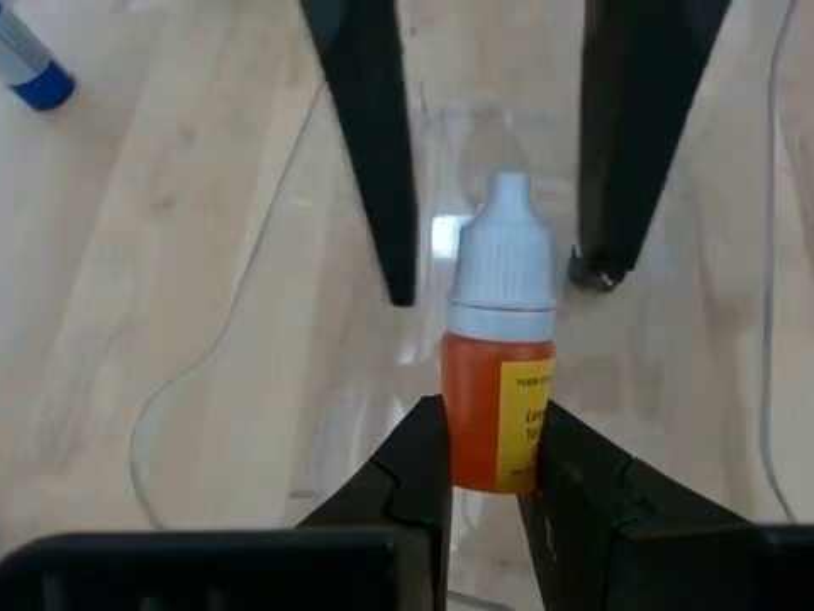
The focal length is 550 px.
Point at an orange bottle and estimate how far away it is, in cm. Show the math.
Position in the image: (497, 350)
Endpoints: (446, 333), (551, 333)
Size in the image = 551 - 446 = 105 px
Physical size ≈ 1.6 cm
Distance = focal length · physical size / size in the image = 550 · 1.6 / 105 = 8.4 cm
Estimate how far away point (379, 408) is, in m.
0.24
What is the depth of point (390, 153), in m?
0.08
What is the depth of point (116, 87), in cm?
34.6
